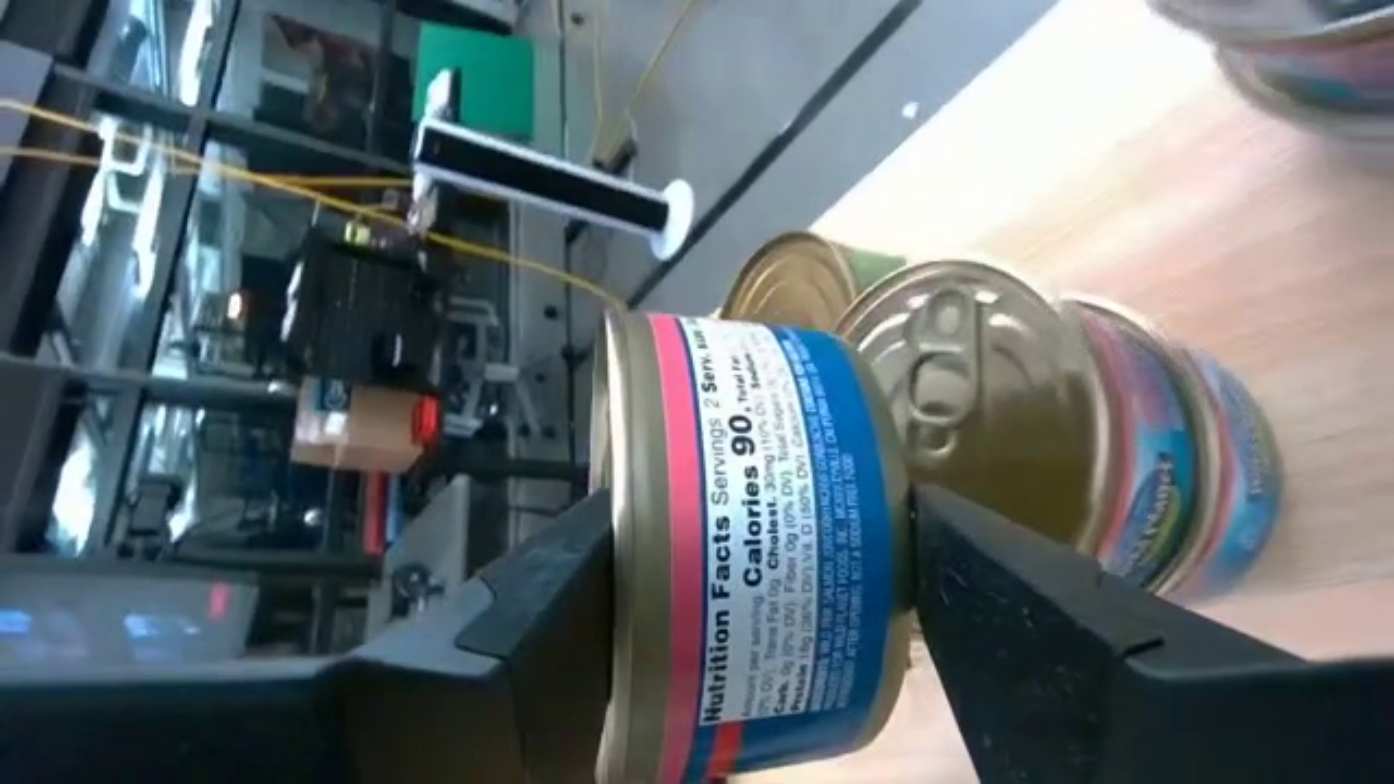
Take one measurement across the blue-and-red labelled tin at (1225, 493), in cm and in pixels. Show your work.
True span ≈ 5.4 cm
Edges: (1216, 594), (1236, 377)
Apparent span = √((1236 - 1216)² + (594 - 377)²) = 218 px
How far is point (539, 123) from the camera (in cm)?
357.8
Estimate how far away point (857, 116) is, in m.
1.855
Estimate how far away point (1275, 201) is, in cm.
17.9
